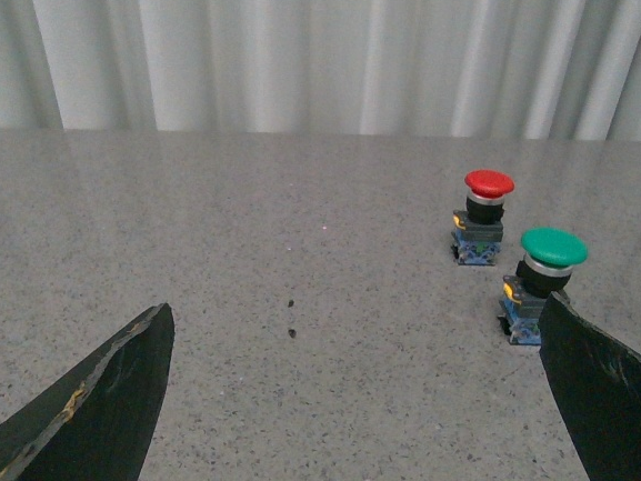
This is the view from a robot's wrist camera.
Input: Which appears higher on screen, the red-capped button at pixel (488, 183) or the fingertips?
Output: The red-capped button at pixel (488, 183)
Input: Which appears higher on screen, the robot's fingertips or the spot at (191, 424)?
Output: The robot's fingertips
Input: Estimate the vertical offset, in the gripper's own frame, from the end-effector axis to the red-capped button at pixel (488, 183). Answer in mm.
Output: Down: 81 millimetres
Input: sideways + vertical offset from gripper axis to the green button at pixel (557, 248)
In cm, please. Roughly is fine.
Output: Right: 14 centimetres, then down: 8 centimetres
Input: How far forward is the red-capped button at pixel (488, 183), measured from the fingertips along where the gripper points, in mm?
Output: 243 millimetres
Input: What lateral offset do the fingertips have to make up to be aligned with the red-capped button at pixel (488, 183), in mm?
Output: Right: 135 millimetres
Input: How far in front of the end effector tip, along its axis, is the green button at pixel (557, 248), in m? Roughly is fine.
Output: 0.15 metres
